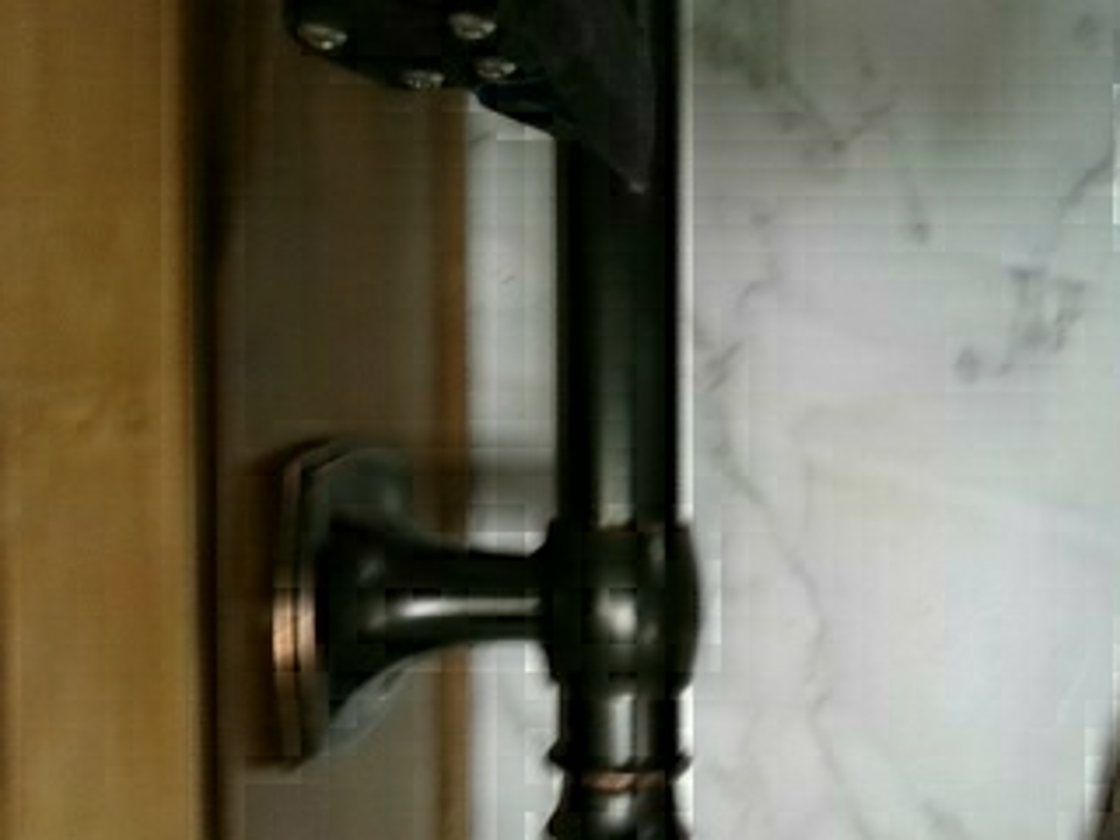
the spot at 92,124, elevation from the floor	12.8 cm.
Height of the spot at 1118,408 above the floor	0.0 cm.
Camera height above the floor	25.2 cm.
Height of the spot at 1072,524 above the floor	0.0 cm.
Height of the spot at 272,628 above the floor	10.4 cm.
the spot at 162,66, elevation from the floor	12.7 cm.
